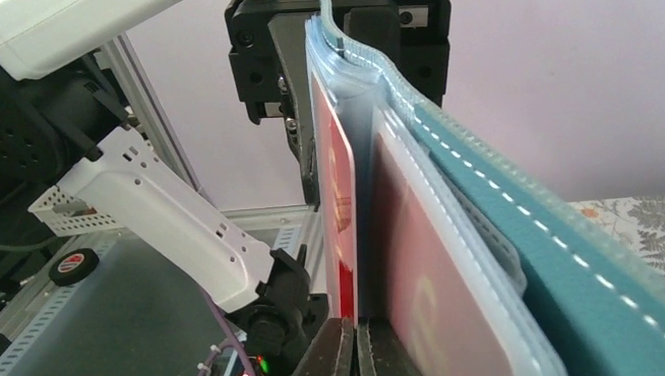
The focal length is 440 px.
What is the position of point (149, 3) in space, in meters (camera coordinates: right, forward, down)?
(-0.113, 0.275, -0.115)

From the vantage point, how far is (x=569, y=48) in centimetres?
54.8

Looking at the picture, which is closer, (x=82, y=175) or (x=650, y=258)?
(x=82, y=175)

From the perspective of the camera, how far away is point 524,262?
0.061 metres

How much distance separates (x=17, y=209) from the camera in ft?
6.056

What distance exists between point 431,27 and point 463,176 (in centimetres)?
14.6

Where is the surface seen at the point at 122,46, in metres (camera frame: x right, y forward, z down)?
(-0.312, 0.660, -0.211)

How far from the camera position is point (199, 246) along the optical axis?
400mm

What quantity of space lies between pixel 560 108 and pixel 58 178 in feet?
1.963

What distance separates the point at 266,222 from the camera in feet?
2.572

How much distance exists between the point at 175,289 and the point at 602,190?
2.247 ft

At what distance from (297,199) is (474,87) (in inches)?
14.16

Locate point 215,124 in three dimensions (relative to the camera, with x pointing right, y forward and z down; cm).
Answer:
(-19.2, 72.6, -10.4)

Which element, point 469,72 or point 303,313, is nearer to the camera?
point 303,313

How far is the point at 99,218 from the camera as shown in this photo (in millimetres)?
872

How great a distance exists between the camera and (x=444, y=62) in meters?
0.198

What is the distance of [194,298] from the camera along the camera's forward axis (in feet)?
2.183

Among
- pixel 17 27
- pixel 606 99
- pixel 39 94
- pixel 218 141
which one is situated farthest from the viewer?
pixel 218 141

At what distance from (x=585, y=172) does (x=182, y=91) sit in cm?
63.8

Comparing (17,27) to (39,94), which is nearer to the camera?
(17,27)

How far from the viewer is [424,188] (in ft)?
0.236

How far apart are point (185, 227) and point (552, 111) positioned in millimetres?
508

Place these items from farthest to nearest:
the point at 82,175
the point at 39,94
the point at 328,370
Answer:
the point at 82,175
the point at 39,94
the point at 328,370
